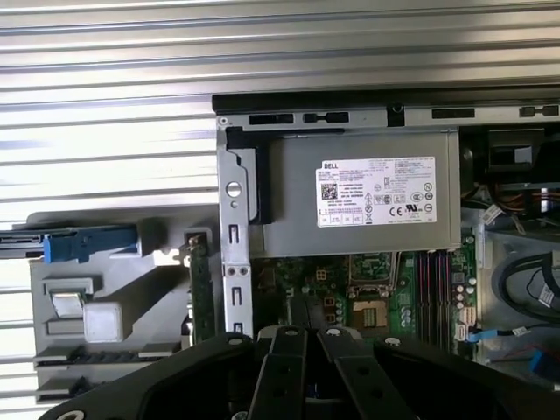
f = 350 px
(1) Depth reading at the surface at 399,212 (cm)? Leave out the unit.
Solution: 22
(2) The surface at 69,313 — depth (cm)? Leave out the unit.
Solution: 37
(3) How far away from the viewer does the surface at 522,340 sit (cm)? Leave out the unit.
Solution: 39
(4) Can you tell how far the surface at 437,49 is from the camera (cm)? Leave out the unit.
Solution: 37
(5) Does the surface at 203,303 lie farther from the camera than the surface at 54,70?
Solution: no
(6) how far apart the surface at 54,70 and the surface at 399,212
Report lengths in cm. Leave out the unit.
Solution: 39
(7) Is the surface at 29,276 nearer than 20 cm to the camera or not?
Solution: no
